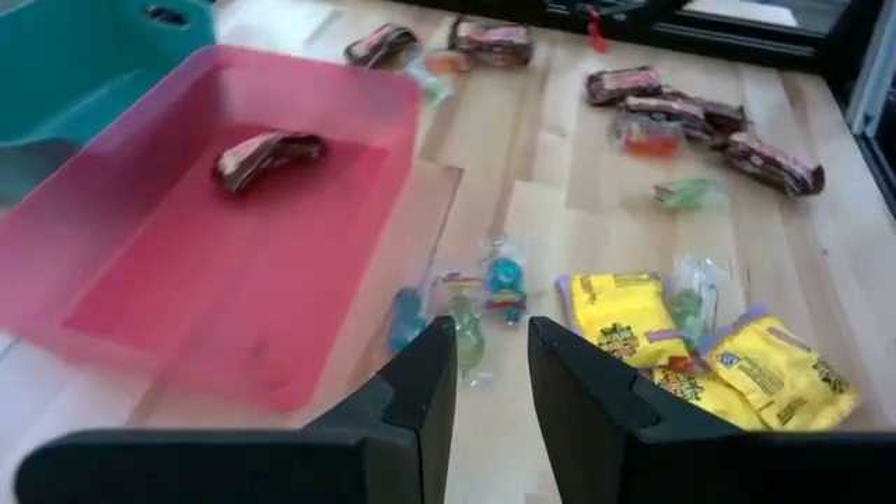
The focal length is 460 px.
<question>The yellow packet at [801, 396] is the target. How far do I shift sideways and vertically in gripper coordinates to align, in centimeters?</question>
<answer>The in-plane displacement from the gripper axis to the yellow packet at [801, 396] amounts to 19.1 cm to the right and 10.9 cm down.</answer>
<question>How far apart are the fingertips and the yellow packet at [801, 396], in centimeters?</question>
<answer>roughly 25.0 cm</answer>
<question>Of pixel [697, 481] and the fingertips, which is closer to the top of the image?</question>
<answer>The fingertips are nearer the top of the image than pixel [697, 481].</answer>
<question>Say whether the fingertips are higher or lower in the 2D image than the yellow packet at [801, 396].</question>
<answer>The fingertips are higher in the 2D image.</answer>
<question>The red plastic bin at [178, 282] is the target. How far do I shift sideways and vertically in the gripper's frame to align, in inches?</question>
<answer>You'd move 7.7 in to the left and 2.5 in down.</answer>
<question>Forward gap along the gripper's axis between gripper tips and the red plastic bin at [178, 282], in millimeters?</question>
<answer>Approximately 181 mm.</answer>
